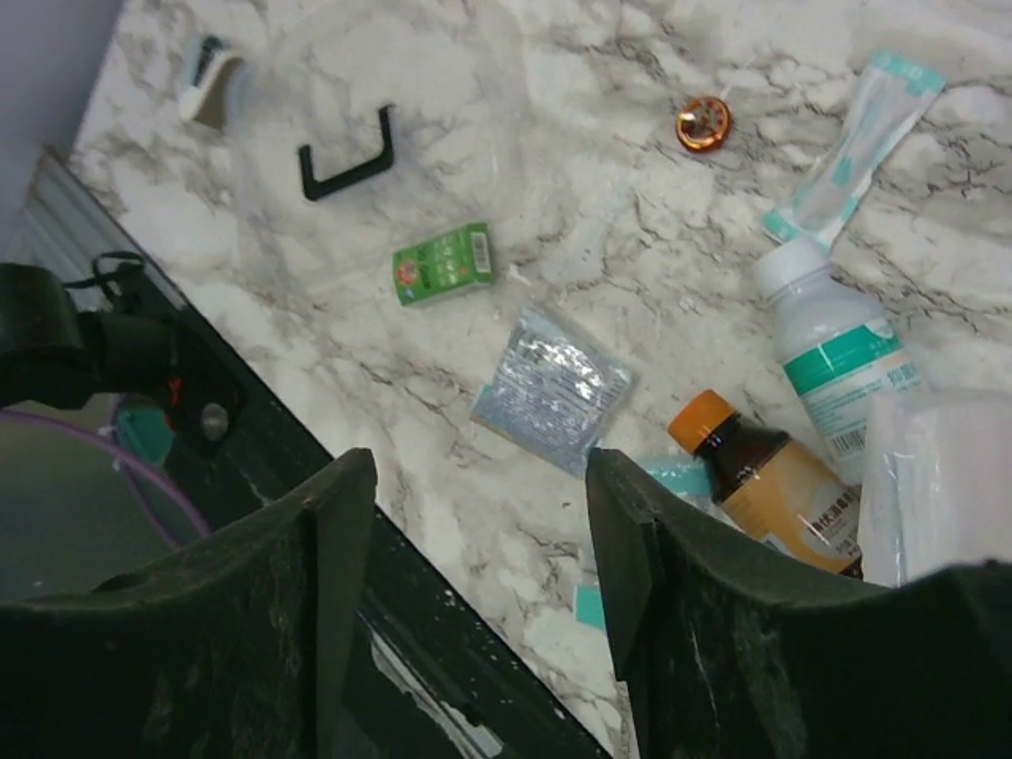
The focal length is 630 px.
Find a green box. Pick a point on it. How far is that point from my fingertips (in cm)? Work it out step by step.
Where the fingertips would meet: pixel (480, 458), depth ≈ 14.9 cm
Green box: pixel (451, 264), depth ≈ 35.0 cm
Forward = object depth - fingertip depth = 35.0 - 14.9 = 20.1 cm
Right of the fingertips ≈ -2.6 cm
Down from the fingertips ≈ -8.4 cm
Distance = √(forward² + right² + down²) = √(20.1² + (-2.6)² + (-8.4)²) = 21.9 cm
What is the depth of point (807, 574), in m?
0.073
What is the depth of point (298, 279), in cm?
44.1
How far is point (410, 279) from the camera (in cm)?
36.5
